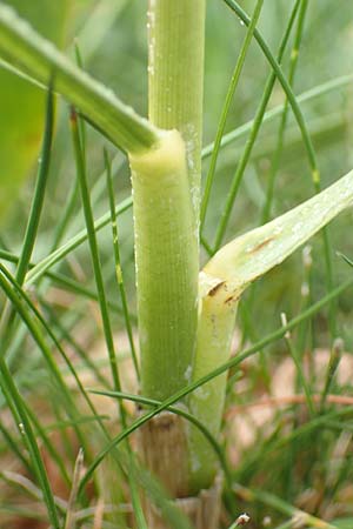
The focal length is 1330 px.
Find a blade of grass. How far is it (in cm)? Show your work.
Location: (118, 262)
Edge pixels: (104, 152), (139, 377)
Apparent size = sqrt((139 - 104)^2 + (377 - 152)^2) = 228 px
Physical size ≈ 2.3 cm
Distance = focal length * physical size / apparent size = 1330 * 2.3 / 228 = 13.4 cm
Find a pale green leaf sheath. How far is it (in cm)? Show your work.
Location: (165, 267)
Edge pixels: (165, 135), (165, 396)
Apparent size = 396 - 135 = 261 px
Physical size ≈ 2.4 cm
Distance = focal length * physical size / apparent size = 1330 * 2.4 / 261 = 12.2 cm
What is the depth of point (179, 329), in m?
0.13
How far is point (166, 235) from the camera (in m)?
0.12
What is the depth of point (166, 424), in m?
0.13
